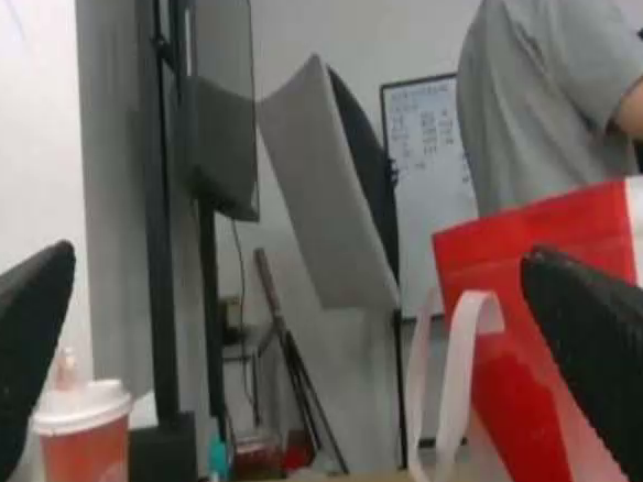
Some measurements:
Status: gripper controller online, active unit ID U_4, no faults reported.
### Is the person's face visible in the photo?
No, it isn't visible.

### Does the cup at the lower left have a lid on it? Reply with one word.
Yes

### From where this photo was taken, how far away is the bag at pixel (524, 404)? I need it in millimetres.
approx. 382 mm

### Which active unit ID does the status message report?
The active unit ID is U_4.

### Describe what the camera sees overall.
The view is a tilted, slightly blurry indoor scene with dark gripper fingers at the left and right edges. A red and white bag with a pale handle is on the right, and a cup with a white lid is at the lower left. Behind them are dark vertical poles, a whiteboard with writing on a pale wall, and part of a person in a grey shirt.

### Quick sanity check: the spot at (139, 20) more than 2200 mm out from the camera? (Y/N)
N

